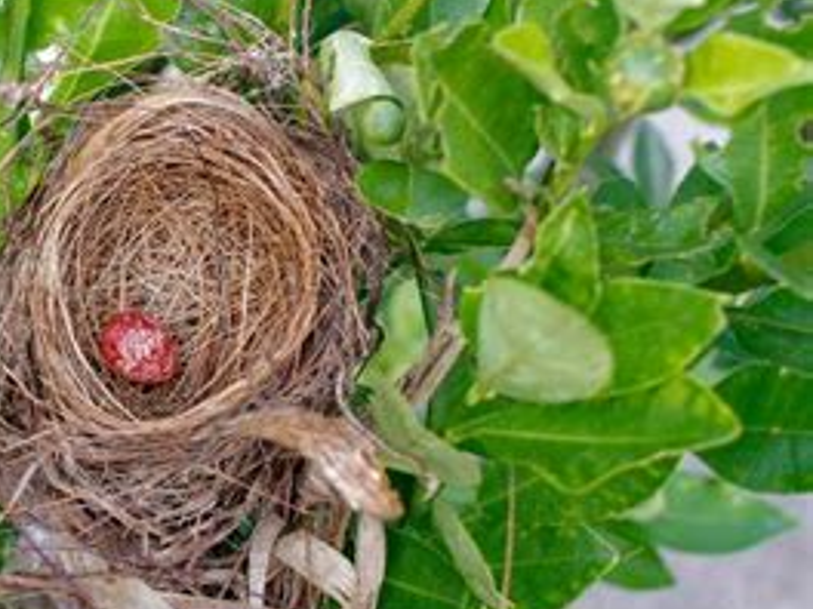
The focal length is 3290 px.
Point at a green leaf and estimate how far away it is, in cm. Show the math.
Position in the image: (595, 432)
Edges: (448, 438), (734, 419)
Span in pixels = √((734 - 448)² + (438 - 419)²) = 287 px
True span ≈ 6.0 cm
Distance from the camera = focal length × true span / span in pixels = 3290 × 6.0 / 287 = 68.8 cm
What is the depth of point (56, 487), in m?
0.778
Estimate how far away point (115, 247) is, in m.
0.846
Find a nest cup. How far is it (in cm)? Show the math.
Position in the image: (223, 306)
Edges: (100, 552), (241, 103)
Span in pixels = √((241 - 100)² + (552 - 103)²) = 471 px
True span ≈ 11.3 cm
Distance from the camera = focal length × true span / span in pixels = 3290 × 11.3 / 471 = 78.9 cm
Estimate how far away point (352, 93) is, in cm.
73.4
